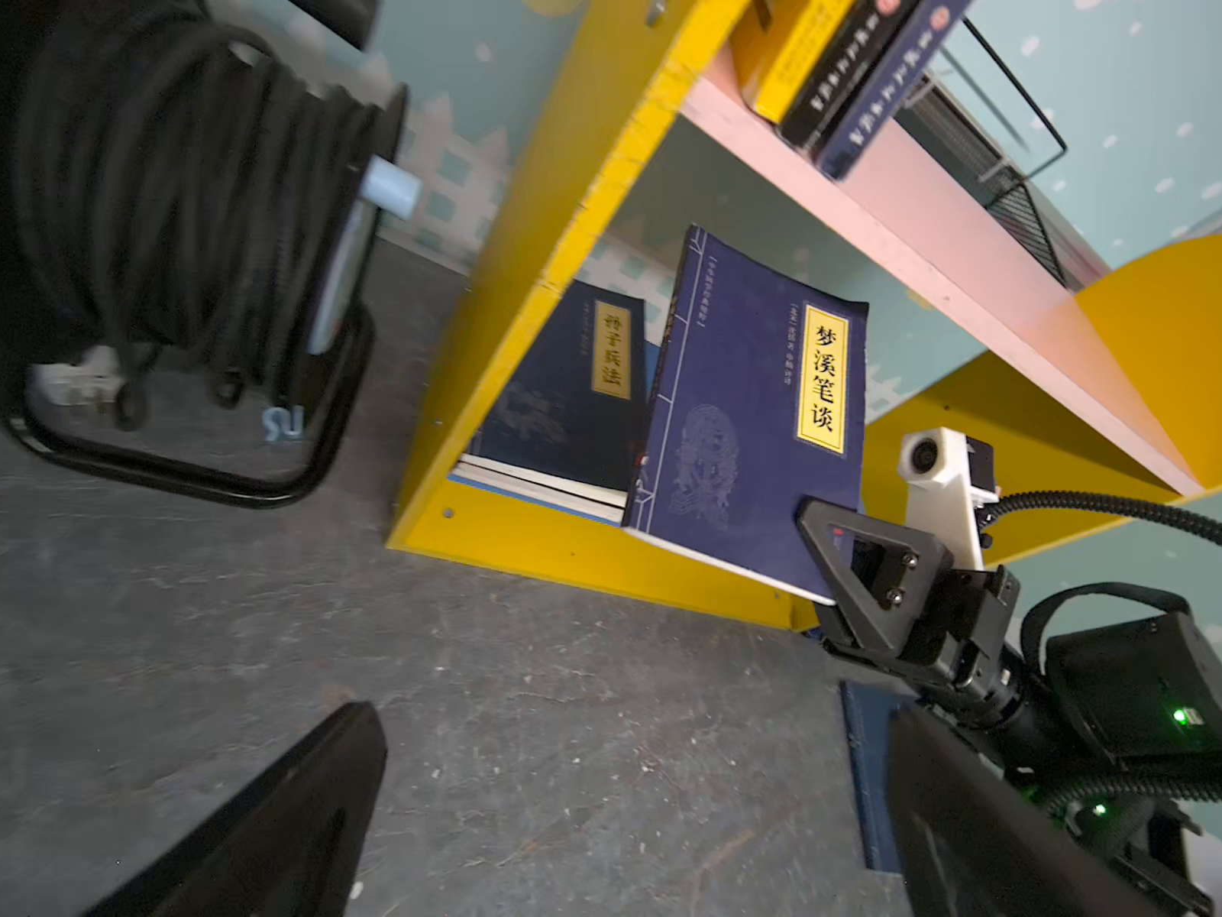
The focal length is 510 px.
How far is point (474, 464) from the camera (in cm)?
32.7
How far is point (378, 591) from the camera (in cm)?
41.4
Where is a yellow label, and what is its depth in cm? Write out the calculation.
Pixel: (825, 329)
Endpoints: (819, 445), (824, 311)
Apparent size = sqrt((824 - 819)^2 + (445 - 311)^2) = 134 px
Real size ≈ 8.1 cm
Depth = focal length * real size / apparent size = 510 * 8.1 / 134 = 30.8 cm
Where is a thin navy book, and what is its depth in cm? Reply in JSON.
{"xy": [560, 428], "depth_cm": 34.6}
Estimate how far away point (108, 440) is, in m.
0.359
